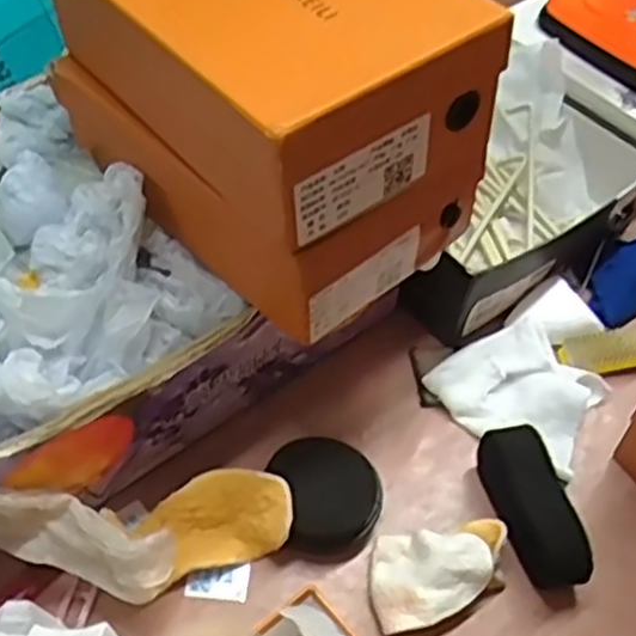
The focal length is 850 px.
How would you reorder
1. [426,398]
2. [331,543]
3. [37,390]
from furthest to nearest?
[426,398], [331,543], [37,390]

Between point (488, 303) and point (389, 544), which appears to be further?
point (488, 303)

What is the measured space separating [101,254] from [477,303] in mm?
320

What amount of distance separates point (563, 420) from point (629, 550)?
0.405 feet

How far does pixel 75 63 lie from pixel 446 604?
1.570 ft

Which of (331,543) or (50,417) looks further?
(331,543)

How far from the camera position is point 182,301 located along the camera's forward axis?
0.617 m

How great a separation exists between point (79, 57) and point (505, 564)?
48.9 cm

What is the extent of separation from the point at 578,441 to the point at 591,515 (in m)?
0.091

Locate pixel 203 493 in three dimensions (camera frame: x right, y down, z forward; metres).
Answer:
(-0.085, 0.130, 0.623)

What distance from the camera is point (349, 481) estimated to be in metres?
0.646

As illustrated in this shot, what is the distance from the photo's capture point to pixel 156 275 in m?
0.629

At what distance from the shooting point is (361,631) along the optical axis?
61.0cm

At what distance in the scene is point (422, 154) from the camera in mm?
532

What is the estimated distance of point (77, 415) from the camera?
0.544 meters

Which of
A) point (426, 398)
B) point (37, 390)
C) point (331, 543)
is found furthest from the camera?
point (426, 398)

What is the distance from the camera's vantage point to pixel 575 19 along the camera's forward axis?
2.818ft

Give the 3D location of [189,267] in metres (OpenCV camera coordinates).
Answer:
(-0.094, -0.036, 0.627)

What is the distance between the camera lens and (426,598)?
1.951 ft

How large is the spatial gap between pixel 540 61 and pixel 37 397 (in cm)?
58.5

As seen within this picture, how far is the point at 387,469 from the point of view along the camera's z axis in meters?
0.686

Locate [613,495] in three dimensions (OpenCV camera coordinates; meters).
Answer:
(0.241, 0.145, 0.679)

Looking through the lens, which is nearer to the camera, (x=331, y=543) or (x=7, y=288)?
(x=7, y=288)
